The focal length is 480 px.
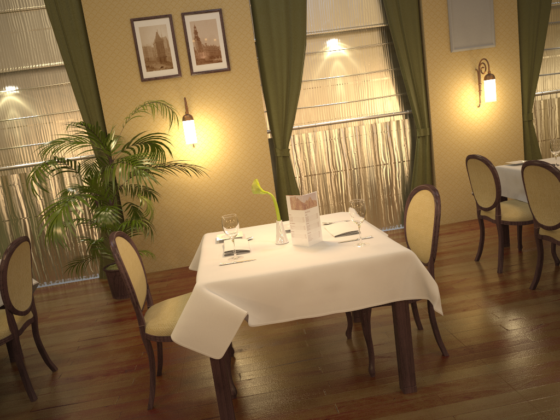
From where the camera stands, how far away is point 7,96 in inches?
200

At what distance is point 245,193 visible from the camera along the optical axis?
17.4ft

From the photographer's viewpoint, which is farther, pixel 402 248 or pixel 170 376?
pixel 170 376

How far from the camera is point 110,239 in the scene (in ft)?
8.31

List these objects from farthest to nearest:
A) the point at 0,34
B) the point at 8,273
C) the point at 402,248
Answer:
the point at 0,34 → the point at 8,273 → the point at 402,248

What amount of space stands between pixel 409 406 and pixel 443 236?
122 inches

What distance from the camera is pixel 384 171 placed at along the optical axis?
222 inches

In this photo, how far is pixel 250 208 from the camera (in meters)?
5.33

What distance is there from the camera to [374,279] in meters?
2.26

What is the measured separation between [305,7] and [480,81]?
207 centimetres

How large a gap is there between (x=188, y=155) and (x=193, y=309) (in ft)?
10.6

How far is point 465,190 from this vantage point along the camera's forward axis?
5.60 metres

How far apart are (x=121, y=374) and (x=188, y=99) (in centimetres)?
298

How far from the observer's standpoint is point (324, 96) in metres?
5.46

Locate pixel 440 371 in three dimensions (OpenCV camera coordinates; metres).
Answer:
(0.86, 0.86, 2.60)

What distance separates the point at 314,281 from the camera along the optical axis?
87.4 inches

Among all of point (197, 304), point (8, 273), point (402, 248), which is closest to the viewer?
point (197, 304)

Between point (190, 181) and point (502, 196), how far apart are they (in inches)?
122

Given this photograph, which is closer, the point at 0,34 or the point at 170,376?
the point at 170,376

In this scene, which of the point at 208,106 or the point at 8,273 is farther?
the point at 208,106

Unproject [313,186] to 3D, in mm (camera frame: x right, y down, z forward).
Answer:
(380, -273, 5566)

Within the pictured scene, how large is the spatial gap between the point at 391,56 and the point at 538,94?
1.83 meters

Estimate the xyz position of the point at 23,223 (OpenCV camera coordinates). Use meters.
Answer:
(-2.77, 0.14, 5.24)
